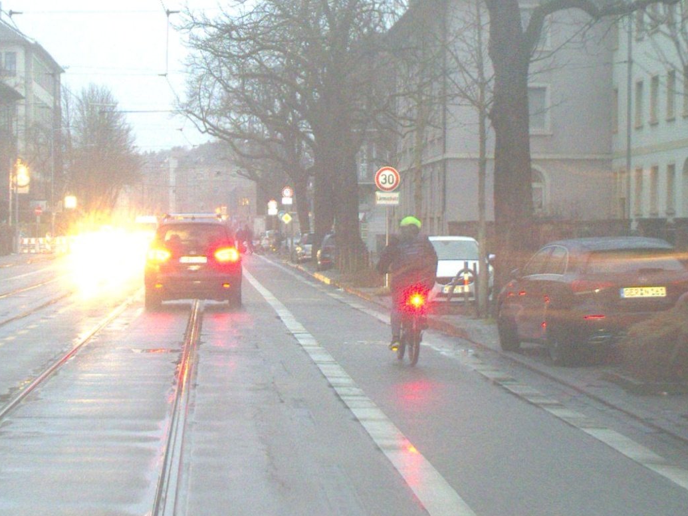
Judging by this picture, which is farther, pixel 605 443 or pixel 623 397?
pixel 623 397

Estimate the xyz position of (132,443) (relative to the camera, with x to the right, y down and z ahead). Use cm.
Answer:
(-153, 134, 1650)

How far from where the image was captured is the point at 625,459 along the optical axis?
16.2 meters

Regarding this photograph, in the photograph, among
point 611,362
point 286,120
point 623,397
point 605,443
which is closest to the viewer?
point 605,443

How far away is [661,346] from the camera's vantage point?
877 inches

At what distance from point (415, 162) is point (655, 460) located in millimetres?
39903

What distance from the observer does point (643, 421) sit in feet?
64.1

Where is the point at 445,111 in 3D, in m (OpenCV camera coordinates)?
(2.35, -3.36, 52.69)

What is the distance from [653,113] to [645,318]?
5514 centimetres

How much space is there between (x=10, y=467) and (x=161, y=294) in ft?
90.1

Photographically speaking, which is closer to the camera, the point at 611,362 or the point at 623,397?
the point at 623,397

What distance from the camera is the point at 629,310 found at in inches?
1007

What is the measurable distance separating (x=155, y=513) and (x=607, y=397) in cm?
1022

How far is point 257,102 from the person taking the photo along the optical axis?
56.0 metres

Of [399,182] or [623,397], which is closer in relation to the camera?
[623,397]

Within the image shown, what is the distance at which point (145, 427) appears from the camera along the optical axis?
17.4 m

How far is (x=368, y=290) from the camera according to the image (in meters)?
56.1

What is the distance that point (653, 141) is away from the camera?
8005 cm

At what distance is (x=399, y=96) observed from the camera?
183ft

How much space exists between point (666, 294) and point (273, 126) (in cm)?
3095

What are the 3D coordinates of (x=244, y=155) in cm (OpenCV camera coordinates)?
(-244, -250, 5595)

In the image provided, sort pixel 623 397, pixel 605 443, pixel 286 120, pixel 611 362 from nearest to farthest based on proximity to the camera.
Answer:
pixel 605 443 → pixel 623 397 → pixel 611 362 → pixel 286 120

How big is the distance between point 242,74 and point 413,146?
4555 millimetres
